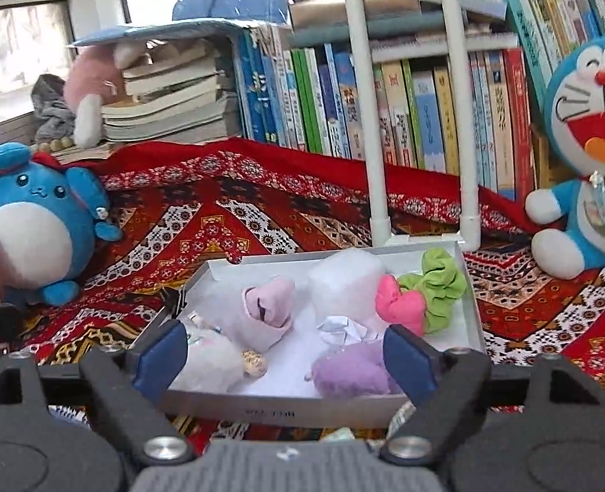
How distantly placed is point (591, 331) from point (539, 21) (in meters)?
0.363

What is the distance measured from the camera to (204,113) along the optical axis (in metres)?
0.480

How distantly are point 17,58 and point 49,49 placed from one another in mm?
85

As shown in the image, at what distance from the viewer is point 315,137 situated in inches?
20.27

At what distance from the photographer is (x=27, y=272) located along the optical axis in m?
0.481

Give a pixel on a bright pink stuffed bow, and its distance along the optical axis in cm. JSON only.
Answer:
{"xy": [398, 305], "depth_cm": 34.2}

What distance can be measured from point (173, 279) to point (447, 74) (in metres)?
0.441

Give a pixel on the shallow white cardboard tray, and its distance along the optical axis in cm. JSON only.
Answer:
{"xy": [472, 313], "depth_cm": 32.7}

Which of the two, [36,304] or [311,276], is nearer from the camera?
[311,276]

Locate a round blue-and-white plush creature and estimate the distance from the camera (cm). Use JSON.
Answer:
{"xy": [31, 218], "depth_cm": 47.2}

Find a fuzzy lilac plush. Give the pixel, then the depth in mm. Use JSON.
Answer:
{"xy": [351, 375], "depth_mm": 267}

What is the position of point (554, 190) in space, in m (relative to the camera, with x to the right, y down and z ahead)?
(0.276, -0.058, 0.395)

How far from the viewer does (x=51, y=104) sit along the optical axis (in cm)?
61.5

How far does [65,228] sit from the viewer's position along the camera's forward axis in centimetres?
50.9

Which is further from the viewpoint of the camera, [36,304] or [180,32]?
[36,304]

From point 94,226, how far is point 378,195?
403 millimetres

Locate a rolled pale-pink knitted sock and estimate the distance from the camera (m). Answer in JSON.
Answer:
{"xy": [266, 310], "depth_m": 0.364}

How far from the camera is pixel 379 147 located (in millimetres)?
466

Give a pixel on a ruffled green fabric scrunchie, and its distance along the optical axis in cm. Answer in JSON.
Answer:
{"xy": [440, 285], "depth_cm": 35.0}

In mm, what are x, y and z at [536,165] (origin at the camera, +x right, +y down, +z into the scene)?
(282, -94, 441)

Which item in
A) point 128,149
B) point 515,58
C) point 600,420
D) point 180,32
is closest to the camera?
point 600,420

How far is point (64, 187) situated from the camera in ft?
1.703

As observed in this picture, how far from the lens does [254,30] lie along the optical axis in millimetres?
442
